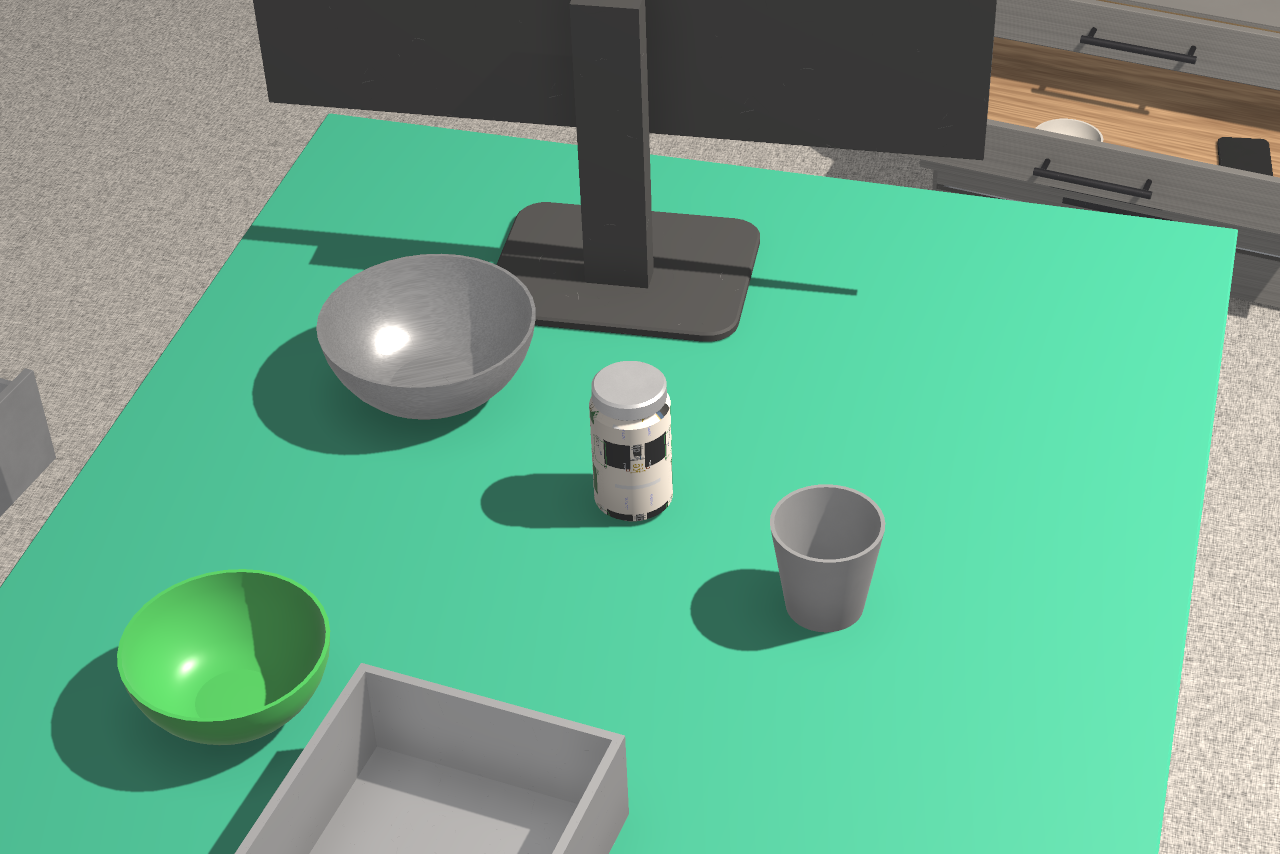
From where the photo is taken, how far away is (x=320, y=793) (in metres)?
1.475

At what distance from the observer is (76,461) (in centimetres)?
306.4

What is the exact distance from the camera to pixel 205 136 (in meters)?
3.674

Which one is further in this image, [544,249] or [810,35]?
[544,249]

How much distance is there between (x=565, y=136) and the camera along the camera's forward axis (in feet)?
11.950

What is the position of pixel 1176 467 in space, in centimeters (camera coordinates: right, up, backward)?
(41.5, -3.1, -174.8)

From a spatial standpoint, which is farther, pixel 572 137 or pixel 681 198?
pixel 572 137

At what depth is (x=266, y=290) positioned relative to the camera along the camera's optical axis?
1958 millimetres

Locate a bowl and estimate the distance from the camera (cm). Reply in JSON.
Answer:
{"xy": [427, 333], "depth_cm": 188.4}

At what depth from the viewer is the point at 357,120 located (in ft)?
7.093

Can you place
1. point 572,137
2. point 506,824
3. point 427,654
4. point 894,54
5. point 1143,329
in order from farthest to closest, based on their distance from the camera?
point 572,137, point 1143,329, point 894,54, point 427,654, point 506,824

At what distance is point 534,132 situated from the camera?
3.654 meters

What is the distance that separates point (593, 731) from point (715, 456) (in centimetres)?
37.4

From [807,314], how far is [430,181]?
1.302 ft

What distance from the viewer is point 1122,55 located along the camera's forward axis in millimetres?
3086

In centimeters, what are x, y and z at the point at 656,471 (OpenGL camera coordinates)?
(1.2, -3.3, -168.7)

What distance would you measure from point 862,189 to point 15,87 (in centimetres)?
218.9

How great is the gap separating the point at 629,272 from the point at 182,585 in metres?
0.513
